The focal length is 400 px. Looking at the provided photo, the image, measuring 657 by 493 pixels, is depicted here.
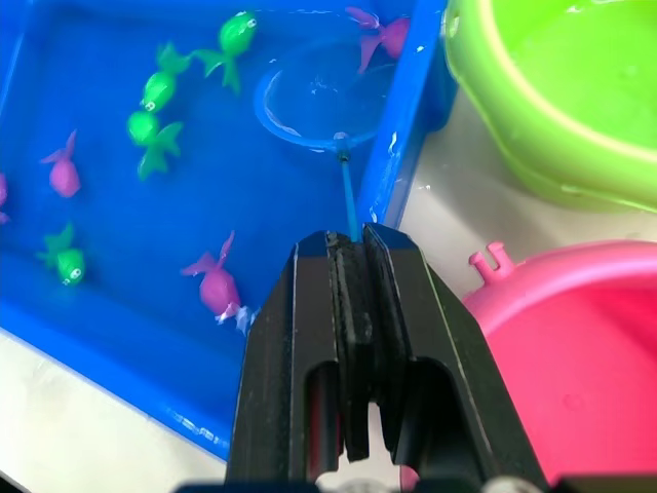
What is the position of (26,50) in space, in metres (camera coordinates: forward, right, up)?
(0.250, -0.189, 0.121)

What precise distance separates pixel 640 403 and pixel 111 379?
19.9 centimetres

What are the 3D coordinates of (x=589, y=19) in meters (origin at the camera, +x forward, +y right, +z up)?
(0.177, 0.116, 0.100)

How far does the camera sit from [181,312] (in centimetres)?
20.4

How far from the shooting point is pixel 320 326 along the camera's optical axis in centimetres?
6.2

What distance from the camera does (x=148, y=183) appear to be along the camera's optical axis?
0.223 m

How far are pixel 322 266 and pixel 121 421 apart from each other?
21.4cm

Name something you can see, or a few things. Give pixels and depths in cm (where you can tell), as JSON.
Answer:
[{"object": "pink fish", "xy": [384, 32], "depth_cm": 17.9}, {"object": "net", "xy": [313, 98]}]

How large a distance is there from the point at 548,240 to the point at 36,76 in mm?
314

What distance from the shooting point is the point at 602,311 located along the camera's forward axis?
15.1cm

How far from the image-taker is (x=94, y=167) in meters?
0.239

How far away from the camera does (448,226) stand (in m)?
0.184

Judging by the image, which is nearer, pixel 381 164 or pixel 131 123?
pixel 381 164

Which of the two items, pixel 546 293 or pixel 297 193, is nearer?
pixel 546 293

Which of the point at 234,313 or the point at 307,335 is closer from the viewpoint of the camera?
the point at 307,335

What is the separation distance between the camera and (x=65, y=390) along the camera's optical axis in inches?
9.59

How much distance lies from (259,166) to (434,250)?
0.094 m

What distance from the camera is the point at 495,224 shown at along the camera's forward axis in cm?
17.7
